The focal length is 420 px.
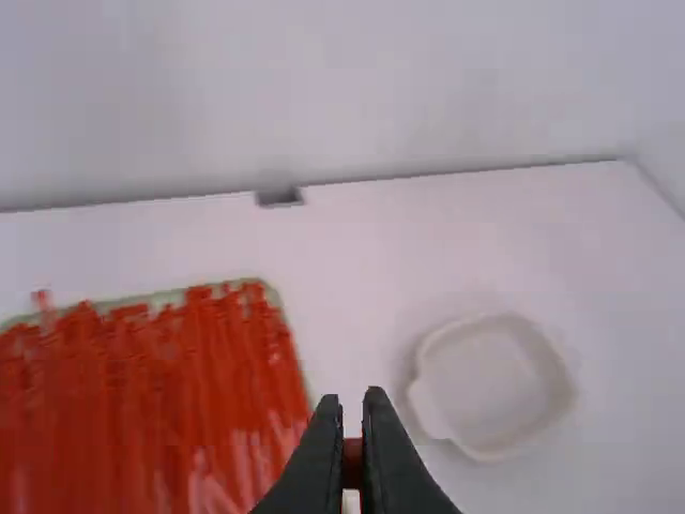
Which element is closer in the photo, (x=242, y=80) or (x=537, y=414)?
(x=242, y=80)

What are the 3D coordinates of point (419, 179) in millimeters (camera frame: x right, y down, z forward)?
(106, -129, 661)

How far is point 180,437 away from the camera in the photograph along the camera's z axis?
35.6 cm

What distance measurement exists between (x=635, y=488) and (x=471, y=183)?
1.528 feet

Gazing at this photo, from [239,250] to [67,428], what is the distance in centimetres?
23.7

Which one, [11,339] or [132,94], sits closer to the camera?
[11,339]

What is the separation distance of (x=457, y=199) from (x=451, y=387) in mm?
311

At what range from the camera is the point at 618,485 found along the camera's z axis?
0.47 metres

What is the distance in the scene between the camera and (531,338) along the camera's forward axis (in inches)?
20.41

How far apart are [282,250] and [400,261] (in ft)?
0.52

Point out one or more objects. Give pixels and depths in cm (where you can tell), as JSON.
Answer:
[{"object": "white dish", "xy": [487, 380], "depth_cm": 49.1}, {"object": "red cable tie", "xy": [352, 463]}]

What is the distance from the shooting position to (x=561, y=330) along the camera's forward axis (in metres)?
0.57

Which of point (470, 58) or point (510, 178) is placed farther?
point (510, 178)

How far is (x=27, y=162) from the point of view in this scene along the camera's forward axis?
0.42m

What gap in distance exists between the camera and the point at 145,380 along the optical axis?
372 millimetres

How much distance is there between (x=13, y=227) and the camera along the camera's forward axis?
42.3cm

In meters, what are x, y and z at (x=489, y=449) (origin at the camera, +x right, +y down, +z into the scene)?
(0.142, 0.194, 0.429)

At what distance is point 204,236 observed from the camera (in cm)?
48.7
